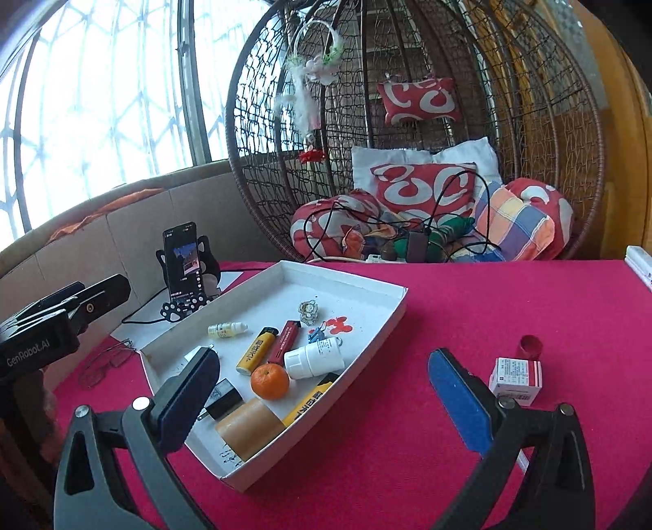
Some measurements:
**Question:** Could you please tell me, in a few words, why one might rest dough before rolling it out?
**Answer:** To relax the gluten

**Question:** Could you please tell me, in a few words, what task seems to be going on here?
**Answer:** Collecting or sorting small items in a box

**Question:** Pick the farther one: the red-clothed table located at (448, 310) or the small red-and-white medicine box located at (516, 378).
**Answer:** Looks like the red-clothed table.

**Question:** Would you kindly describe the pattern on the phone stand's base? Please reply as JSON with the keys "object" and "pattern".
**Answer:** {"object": "phone stand base", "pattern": "white polka dots on black"}

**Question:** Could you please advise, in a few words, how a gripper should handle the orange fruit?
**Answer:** Grip it gently around its sides

